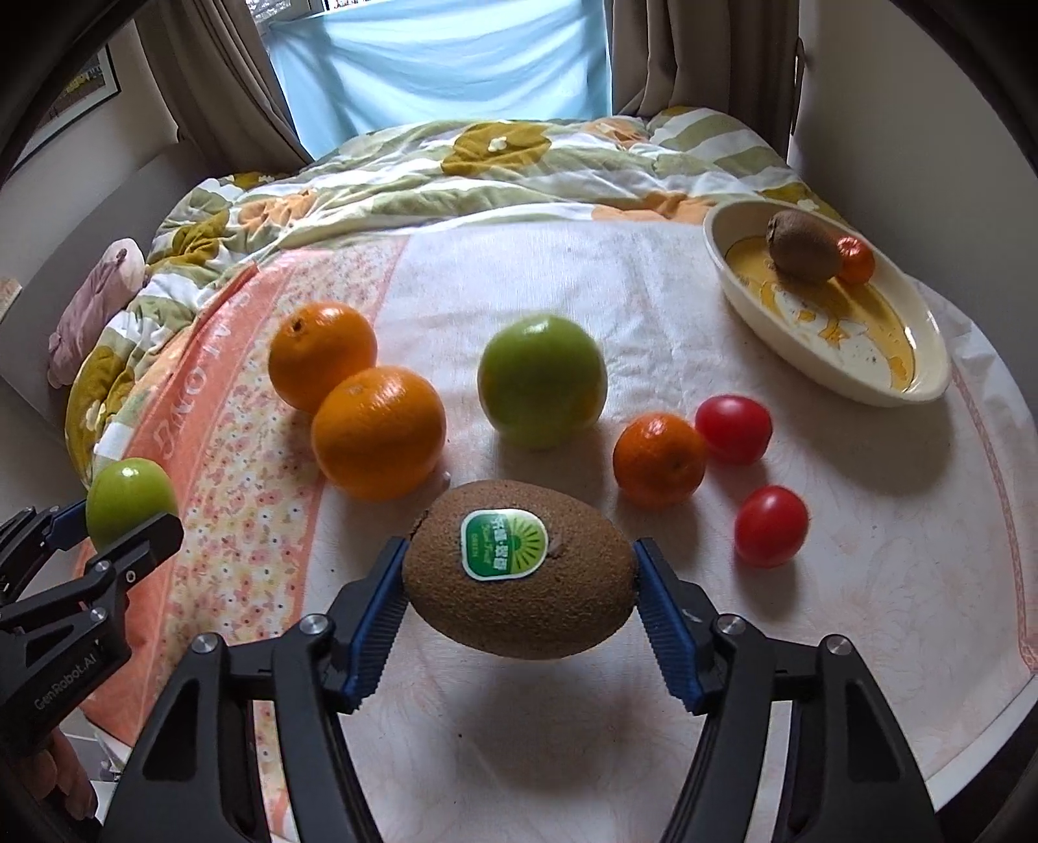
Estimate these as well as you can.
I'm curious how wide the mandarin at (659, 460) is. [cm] 3.7
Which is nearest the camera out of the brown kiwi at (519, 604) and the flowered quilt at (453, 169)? brown kiwi
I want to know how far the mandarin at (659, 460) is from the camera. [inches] 5.3
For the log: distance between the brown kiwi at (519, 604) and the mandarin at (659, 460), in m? 0.077
